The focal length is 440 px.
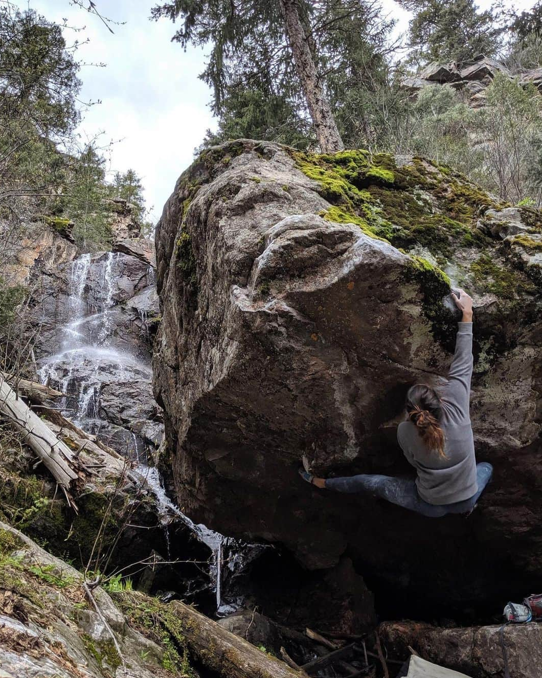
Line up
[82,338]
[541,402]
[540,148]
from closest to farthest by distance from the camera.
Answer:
1. [541,402]
2. [540,148]
3. [82,338]

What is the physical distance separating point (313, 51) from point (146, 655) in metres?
13.5

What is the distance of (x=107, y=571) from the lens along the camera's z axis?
5387 mm

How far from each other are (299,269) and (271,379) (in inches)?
39.6

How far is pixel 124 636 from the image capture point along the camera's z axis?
308 cm

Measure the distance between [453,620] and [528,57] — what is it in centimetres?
3487

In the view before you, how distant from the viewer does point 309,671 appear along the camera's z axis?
14.9 feet

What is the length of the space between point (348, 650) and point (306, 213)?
15.8 ft

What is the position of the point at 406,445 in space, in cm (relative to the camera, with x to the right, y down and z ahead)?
(111, 87, 357)

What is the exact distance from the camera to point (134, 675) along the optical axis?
2734mm

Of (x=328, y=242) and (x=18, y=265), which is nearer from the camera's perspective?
(x=328, y=242)

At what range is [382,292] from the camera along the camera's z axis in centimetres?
324

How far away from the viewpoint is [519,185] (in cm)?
1192

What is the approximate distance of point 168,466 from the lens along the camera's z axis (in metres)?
7.31

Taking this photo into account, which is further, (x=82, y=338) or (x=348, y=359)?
(x=82, y=338)

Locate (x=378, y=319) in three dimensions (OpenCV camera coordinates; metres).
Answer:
(0.83, -0.15, 3.37)

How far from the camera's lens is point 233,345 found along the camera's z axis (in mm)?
3633

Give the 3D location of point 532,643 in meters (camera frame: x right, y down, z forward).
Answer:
(2.21, 2.58, 3.69)

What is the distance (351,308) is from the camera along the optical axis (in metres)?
3.32

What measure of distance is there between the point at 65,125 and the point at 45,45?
5.59ft

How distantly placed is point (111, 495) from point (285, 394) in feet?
9.29

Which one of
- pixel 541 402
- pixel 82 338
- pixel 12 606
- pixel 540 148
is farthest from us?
pixel 82 338

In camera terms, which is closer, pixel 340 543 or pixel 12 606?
pixel 12 606
